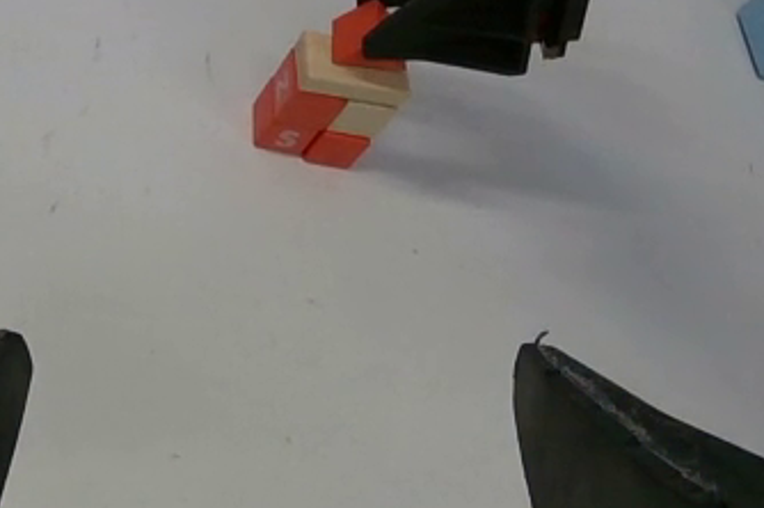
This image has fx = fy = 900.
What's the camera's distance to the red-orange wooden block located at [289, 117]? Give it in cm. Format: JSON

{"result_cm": 48.2}

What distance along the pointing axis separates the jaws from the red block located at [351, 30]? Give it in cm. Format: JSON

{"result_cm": 29.4}

